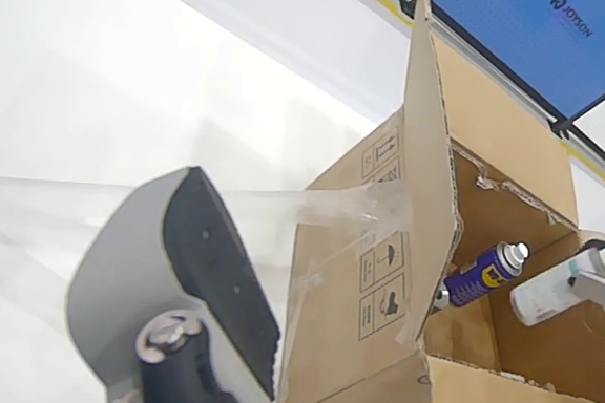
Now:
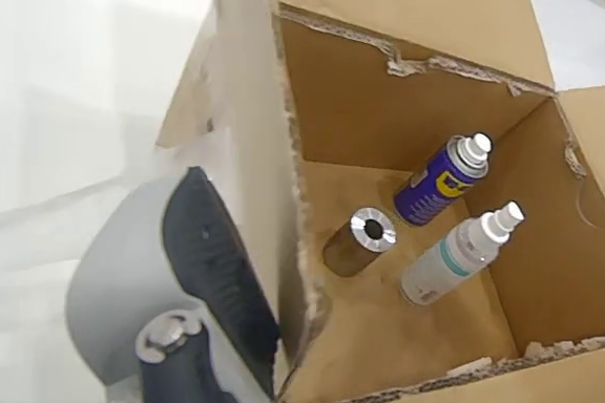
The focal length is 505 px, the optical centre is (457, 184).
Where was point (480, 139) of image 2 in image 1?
[522, 247]
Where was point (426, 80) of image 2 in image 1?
[497, 196]
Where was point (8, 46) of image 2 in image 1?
[227, 102]
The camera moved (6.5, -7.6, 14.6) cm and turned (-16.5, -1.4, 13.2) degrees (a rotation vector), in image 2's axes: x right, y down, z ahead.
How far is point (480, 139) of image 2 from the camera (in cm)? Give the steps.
Same point in image 1: (522, 247)
Lens distortion: small
Without the rotation = (522, 247) rotated by (16.5, 1.4, -13.2) degrees = (531, 83)
Shift in y = 83 − 139 = -56 px
Pixels from centre = 83 − 184 = -101 px
Depth = (focal length × move down − pixels from centre × move ahead) ÷ shift = (505 × (-7.6) − (-101) × 14.6) ÷ (-56) = (-3838 − (-1474.6)) ÷ (-56) = -2363.4 ÷ (-56) = 42.2 cm
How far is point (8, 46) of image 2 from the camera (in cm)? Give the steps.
Same point in image 1: (227, 102)
Lens distortion: too large to triangulate
Depth ≈ 34.8 cm
